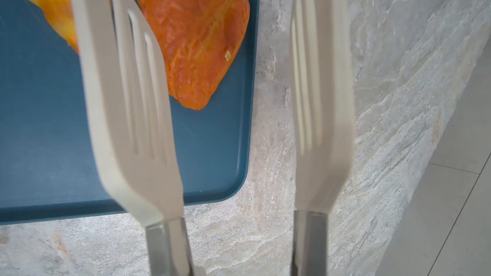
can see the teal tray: true
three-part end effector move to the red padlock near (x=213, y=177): red padlock not found
